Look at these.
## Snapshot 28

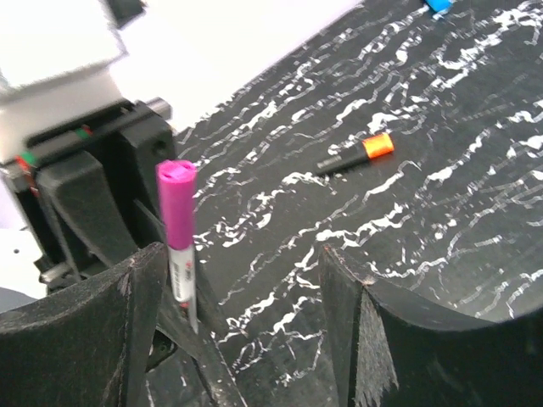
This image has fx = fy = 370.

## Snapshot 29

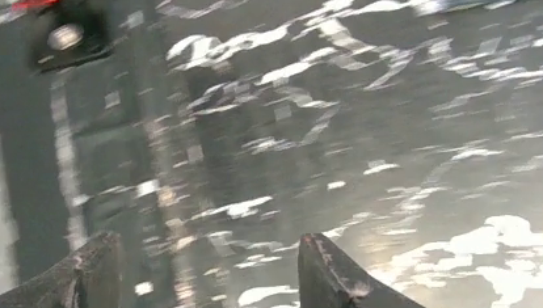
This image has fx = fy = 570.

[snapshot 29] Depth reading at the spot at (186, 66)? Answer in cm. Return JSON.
{"value_cm": 45.3}
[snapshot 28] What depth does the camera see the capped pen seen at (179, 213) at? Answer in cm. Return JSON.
{"value_cm": 13.0}
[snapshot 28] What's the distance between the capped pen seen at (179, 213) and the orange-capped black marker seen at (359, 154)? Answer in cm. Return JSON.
{"value_cm": 40.4}
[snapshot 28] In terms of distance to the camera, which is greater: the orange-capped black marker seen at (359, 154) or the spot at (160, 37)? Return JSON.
{"value": "spot at (160, 37)"}
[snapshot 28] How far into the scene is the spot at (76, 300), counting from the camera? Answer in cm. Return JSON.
{"value_cm": 8.4}
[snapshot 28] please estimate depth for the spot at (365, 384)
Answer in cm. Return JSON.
{"value_cm": 8.6}
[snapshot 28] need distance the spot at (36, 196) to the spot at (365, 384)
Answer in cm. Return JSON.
{"value_cm": 14.9}
